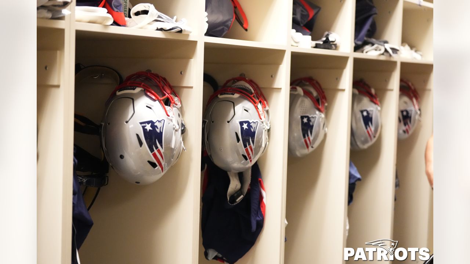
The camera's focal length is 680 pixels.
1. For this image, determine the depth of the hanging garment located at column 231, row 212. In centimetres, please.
231 centimetres.
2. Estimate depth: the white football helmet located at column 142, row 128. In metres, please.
1.79 metres.
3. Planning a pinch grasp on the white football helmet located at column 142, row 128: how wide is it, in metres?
0.22 metres.
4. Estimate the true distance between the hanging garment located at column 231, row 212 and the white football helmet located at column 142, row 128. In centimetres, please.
64 centimetres.
